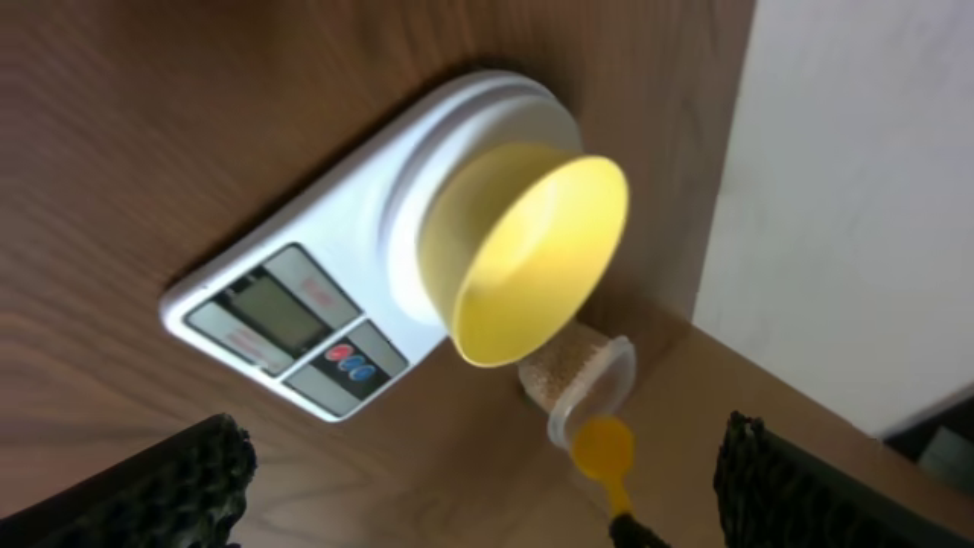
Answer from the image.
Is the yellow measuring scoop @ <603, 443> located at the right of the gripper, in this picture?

Yes.

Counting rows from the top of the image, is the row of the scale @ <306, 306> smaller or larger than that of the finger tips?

Smaller.

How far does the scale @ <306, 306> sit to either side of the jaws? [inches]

Left by 3.4 in.

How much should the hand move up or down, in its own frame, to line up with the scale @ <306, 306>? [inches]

Down by 1.7 in.

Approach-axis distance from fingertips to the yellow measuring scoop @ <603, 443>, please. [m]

0.305 m.

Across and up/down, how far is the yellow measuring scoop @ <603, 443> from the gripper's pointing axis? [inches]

Right by 4.5 in and down by 11.9 in.

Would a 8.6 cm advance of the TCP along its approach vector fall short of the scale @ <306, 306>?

Yes.

